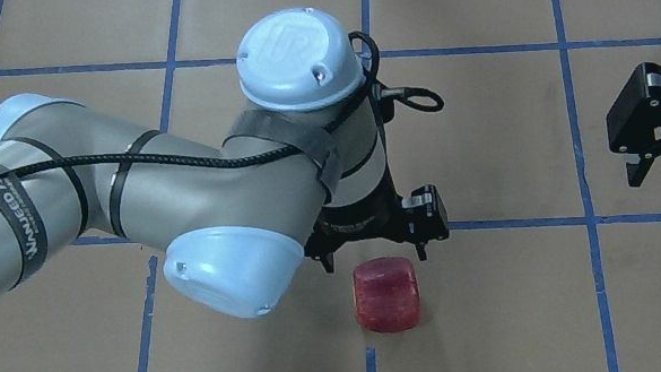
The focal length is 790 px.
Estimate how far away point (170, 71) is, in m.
0.987
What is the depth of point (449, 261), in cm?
86.2
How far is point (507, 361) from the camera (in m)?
0.813
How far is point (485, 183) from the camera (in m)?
0.900
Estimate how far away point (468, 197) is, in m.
0.893
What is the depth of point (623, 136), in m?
0.505
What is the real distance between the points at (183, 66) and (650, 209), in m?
0.583
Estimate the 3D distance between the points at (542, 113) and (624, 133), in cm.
44.5
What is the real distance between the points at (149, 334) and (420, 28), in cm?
49.7
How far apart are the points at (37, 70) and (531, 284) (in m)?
0.662
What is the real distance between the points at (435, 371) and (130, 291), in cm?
34.4
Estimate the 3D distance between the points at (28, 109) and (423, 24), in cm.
60.0
